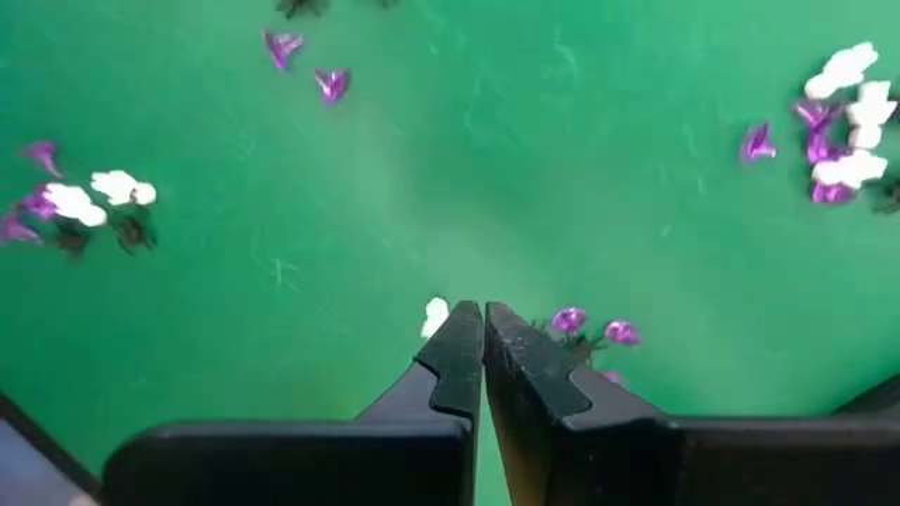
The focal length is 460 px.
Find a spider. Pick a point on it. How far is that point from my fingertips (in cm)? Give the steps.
Where the fingertips would meet: at (489, 328), depth ≈ 10.9 cm
Spider: at (73, 238), depth ≈ 30.3 cm
Forward = object depth − fingertip depth = 30.3 − 10.9 = 19.4 cm
Right of the fingertips ≈ -25.9 cm
Down from the fingertips ≈ -2.7 cm
Distance = √(forward² + right² + down²) = √(19.4² + (-25.9)² + (-2.7)²) = 32.5 cm
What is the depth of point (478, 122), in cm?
27.6
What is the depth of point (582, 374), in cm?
7.1
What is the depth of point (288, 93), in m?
0.277
